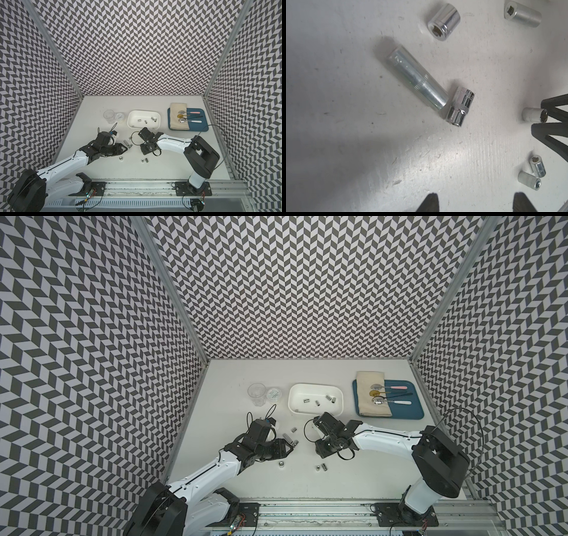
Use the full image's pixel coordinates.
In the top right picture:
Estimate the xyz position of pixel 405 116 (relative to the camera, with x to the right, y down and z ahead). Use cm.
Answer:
(-1.4, 0.8, 13.3)

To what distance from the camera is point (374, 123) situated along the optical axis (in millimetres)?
124

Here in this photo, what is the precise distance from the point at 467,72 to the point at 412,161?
85mm

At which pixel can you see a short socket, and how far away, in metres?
(460, 107), 0.135 metres

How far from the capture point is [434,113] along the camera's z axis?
5.59 inches

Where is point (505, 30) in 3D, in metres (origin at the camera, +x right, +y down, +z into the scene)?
(0.087, -0.078, 0.169)

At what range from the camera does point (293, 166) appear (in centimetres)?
11.1

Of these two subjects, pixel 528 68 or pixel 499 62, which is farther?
pixel 528 68

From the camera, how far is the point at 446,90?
0.145 meters

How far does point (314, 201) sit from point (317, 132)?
0.122 feet

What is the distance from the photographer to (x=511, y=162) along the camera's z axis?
189 mm

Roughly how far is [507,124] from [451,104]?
8.4cm

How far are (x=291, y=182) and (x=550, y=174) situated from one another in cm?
29.2

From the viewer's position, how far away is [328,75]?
0.368 ft

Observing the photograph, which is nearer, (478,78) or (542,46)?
(478,78)

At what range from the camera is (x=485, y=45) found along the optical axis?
0.523 ft

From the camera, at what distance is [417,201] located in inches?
5.65

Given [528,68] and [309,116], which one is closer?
[309,116]

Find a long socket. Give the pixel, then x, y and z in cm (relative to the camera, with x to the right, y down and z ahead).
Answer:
(416, 82), at (-0.6, -1.5, 11.8)
